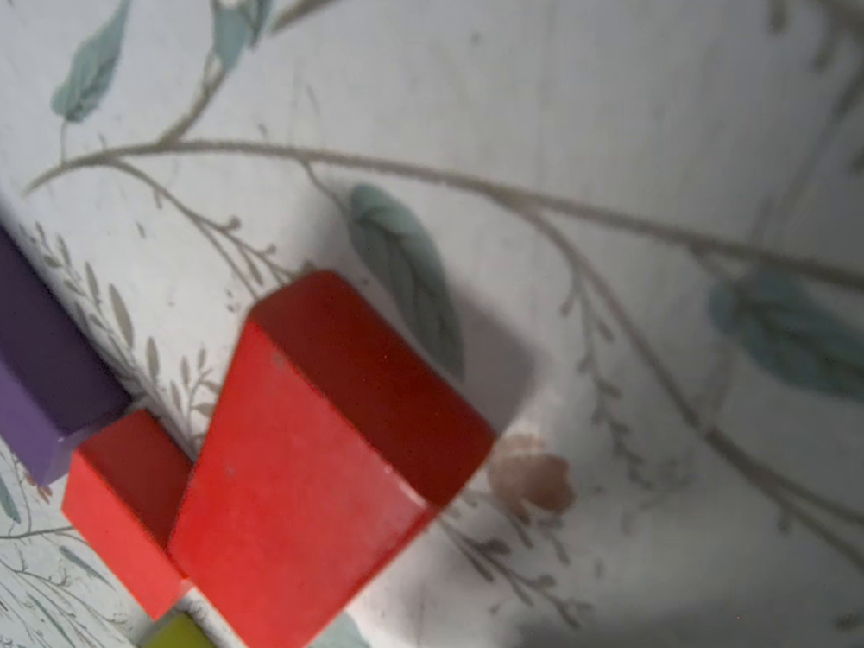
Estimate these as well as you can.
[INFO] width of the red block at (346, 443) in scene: 27 mm
